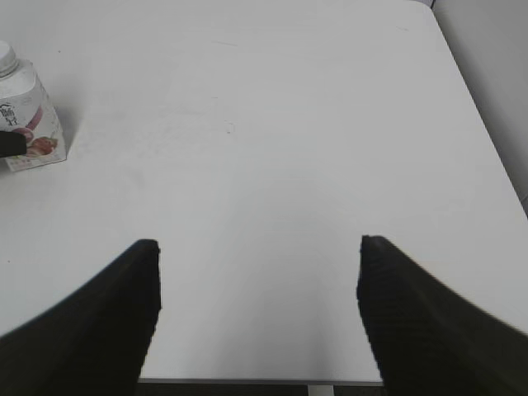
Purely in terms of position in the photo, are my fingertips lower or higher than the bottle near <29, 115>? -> The fingertips are lower in the photo.
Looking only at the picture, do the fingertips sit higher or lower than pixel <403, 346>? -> The fingertips are higher in the picture.
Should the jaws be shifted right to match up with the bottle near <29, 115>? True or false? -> False.
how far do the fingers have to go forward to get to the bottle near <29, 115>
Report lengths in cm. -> The forward distance from the fingertips along the approach axis to the bottle near <29, 115> is 31.0 centimeters.
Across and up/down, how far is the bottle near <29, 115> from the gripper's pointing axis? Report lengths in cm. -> To line the gripper up with the bottle near <29, 115> in its own frame, it should move 22.9 centimeters to the left and 3.5 centimeters down.
